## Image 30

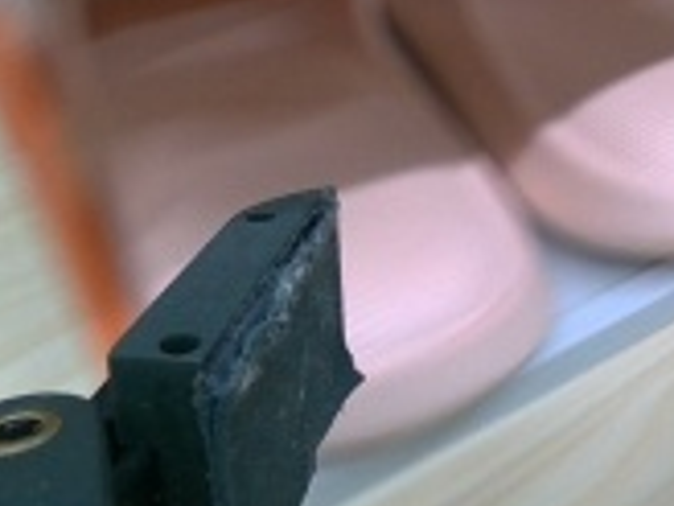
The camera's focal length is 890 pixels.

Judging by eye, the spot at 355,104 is 225 millimetres from the camera.
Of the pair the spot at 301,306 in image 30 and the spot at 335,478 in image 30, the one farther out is the spot at 335,478 in image 30.
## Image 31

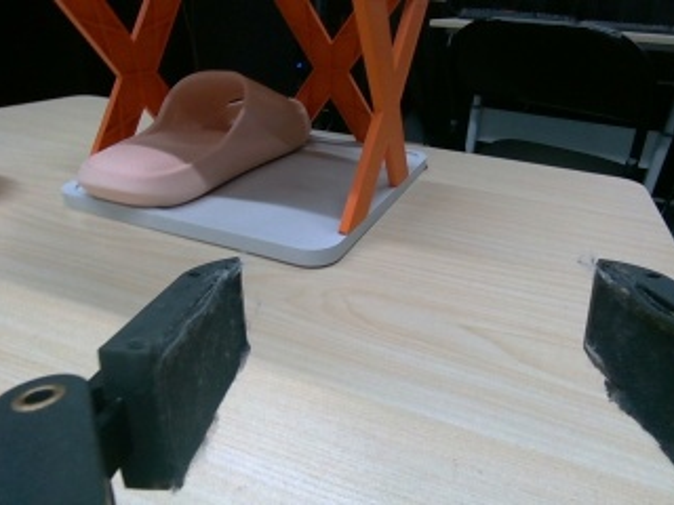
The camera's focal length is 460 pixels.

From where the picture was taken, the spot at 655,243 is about 335 millimetres away.
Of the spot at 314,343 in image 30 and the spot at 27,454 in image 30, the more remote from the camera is the spot at 314,343 in image 30.
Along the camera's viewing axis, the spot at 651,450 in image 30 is 193 millimetres out.
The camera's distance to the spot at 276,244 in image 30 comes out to 95 millimetres.
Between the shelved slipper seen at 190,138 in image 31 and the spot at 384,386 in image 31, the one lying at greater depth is the shelved slipper seen at 190,138 in image 31.
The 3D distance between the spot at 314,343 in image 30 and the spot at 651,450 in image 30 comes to 125 millimetres.
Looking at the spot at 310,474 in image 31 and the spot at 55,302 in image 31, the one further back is the spot at 55,302 in image 31.
